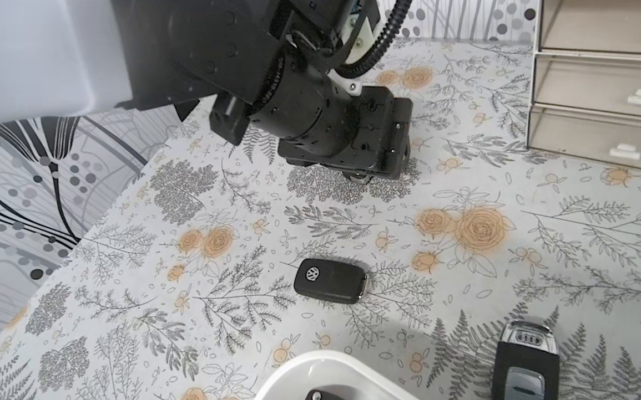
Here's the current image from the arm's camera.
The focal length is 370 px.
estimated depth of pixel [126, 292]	0.436 metres
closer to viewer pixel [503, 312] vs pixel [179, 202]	pixel [503, 312]
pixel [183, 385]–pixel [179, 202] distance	0.224 metres
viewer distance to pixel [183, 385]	0.343 metres
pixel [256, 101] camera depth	0.234 metres
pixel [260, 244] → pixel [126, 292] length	0.169 metres
